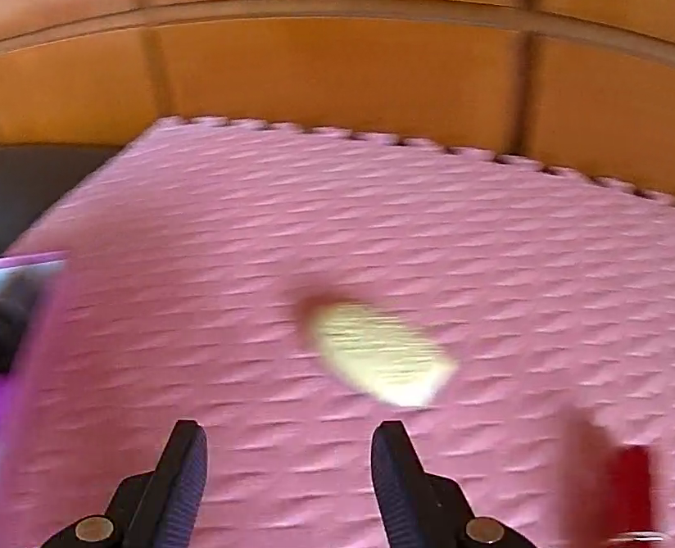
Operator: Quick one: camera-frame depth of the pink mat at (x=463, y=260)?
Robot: 0.334m
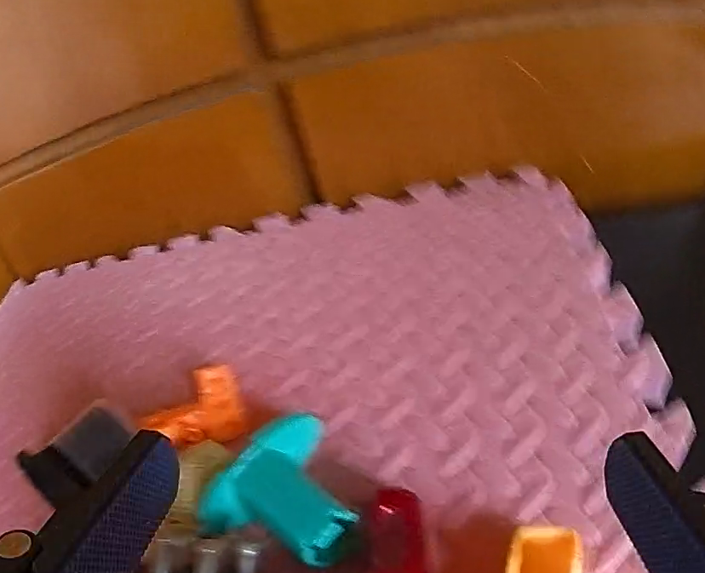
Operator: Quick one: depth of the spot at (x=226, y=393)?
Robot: 0.281m
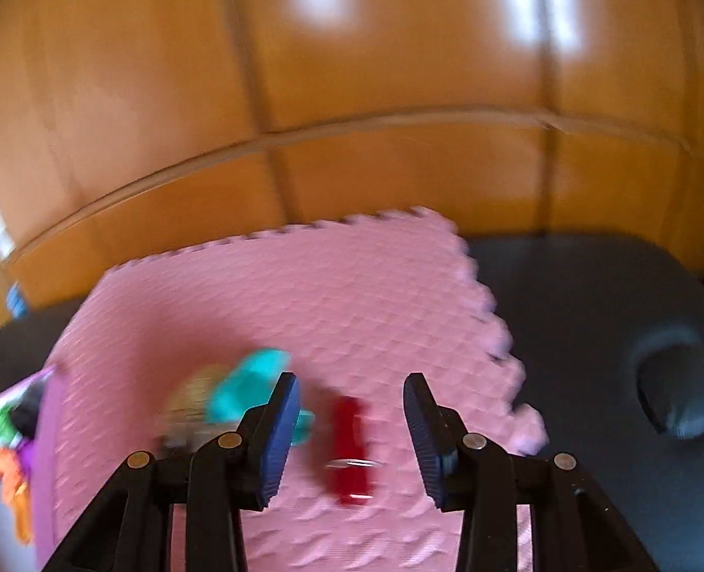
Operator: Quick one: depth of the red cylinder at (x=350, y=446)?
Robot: 0.168m
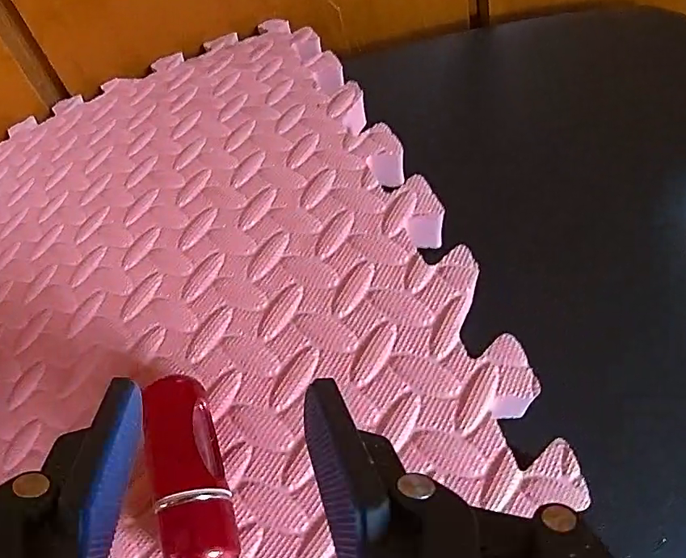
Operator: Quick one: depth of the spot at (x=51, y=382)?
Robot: 0.200m
